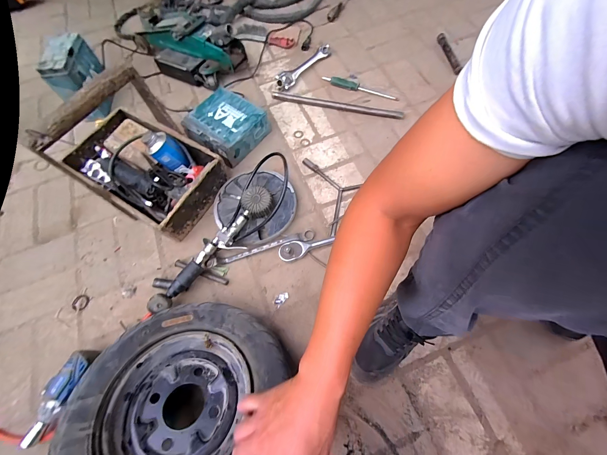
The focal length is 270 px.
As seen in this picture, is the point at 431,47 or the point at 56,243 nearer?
the point at 56,243

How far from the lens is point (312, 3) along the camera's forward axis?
1.05 m

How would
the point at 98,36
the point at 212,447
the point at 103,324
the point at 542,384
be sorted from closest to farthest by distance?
the point at 212,447 < the point at 542,384 < the point at 103,324 < the point at 98,36

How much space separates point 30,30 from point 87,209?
913mm

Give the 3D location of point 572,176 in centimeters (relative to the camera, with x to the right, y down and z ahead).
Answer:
(13.8, -2.6, 13.7)

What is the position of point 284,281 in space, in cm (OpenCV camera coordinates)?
(-4.2, 12.2, 60.3)

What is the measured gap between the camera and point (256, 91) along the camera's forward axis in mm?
865

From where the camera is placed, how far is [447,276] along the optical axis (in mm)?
229

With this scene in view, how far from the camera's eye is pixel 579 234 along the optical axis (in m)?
0.14

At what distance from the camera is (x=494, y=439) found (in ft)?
1.52

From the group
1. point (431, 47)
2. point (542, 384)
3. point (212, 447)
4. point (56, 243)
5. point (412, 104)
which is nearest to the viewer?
point (212, 447)

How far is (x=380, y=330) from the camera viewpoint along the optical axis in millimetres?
491

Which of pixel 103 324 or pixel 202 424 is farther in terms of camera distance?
pixel 103 324

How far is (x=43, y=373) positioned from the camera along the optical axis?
54.5 centimetres

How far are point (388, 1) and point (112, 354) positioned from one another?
1.45 metres

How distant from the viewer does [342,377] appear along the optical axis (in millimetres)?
284

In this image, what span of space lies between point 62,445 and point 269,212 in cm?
48.7

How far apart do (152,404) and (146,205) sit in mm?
401

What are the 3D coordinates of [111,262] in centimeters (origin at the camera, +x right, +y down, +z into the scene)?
(-46.1, 8.3, 63.7)

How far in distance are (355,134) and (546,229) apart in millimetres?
678

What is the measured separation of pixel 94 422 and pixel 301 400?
1.066 ft

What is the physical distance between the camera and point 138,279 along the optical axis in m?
0.62

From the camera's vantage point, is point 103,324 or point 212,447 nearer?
point 212,447
